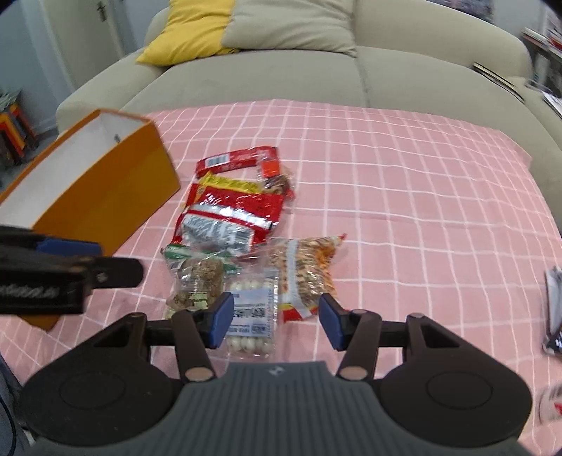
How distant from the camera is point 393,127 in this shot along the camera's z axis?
0.414 m

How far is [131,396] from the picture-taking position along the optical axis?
1.71 inches

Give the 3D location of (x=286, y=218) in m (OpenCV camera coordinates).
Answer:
(0.010, -0.022, 0.306)

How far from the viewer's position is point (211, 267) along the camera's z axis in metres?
0.239

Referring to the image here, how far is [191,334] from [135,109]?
74.0 centimetres

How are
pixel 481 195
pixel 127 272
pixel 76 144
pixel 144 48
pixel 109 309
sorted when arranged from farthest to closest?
pixel 144 48 → pixel 76 144 → pixel 481 195 → pixel 109 309 → pixel 127 272

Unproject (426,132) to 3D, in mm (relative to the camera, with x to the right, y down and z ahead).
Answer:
(275, -194, 405)

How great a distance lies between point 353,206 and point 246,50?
755 millimetres

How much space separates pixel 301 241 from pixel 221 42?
839 millimetres

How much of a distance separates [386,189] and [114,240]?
1.174ft

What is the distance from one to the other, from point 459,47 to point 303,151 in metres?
1.055

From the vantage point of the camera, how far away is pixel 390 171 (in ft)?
1.116

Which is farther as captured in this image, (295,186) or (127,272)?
(295,186)

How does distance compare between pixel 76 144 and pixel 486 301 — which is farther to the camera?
pixel 76 144

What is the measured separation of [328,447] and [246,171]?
355mm

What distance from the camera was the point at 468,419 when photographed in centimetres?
3.3

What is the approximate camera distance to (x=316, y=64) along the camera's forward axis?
61.0cm

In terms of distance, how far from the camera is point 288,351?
21.7 centimetres

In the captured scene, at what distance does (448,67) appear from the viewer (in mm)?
646

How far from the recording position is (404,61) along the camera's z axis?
25.57 inches

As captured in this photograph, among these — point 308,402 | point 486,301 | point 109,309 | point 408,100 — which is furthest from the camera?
point 408,100

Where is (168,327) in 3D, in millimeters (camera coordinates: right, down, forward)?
(-39, 32, 84)

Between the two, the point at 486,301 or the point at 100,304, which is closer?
the point at 486,301
